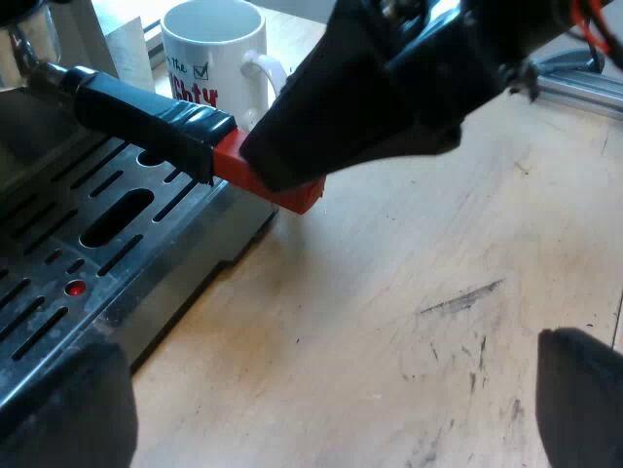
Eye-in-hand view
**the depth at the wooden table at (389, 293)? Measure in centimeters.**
Roughly 39.8 cm

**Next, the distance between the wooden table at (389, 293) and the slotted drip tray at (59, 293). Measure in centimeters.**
Roughly 20.3 cm

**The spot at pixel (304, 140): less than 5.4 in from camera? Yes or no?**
No

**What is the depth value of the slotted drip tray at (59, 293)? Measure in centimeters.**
Roughly 31.6 cm

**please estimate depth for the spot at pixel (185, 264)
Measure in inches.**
Roughly 13.7 in

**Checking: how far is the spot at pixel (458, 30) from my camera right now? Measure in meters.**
Roughly 0.161 m

